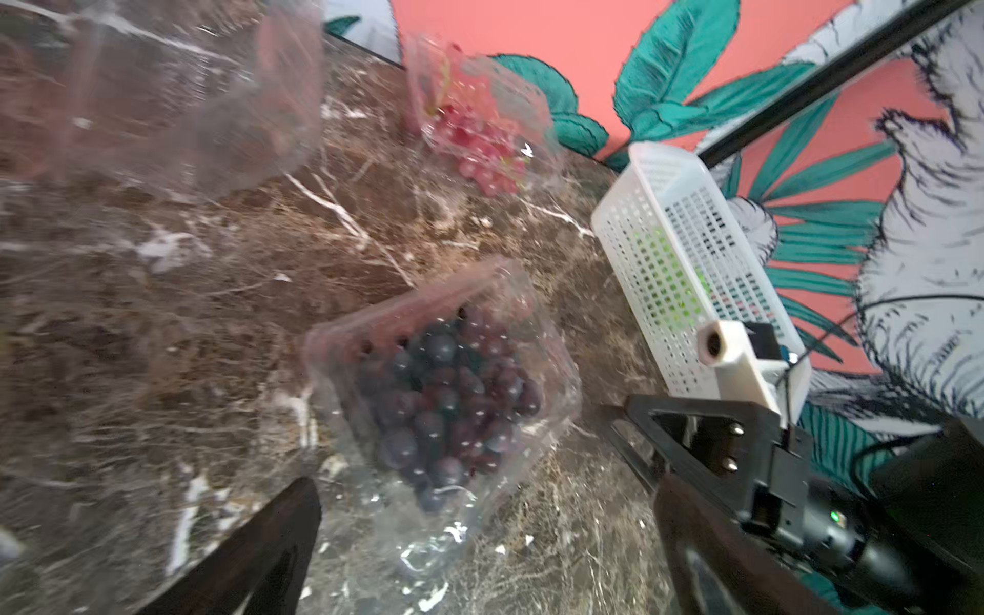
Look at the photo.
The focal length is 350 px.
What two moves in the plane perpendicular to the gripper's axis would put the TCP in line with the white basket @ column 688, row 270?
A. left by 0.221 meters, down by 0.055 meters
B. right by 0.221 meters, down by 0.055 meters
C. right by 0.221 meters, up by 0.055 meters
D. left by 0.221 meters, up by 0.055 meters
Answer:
B
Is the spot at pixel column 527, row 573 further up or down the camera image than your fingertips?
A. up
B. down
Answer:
B
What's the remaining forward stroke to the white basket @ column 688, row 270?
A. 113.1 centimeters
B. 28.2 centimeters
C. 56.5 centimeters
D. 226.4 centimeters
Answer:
B
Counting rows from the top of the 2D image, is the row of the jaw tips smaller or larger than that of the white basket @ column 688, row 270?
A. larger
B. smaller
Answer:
A
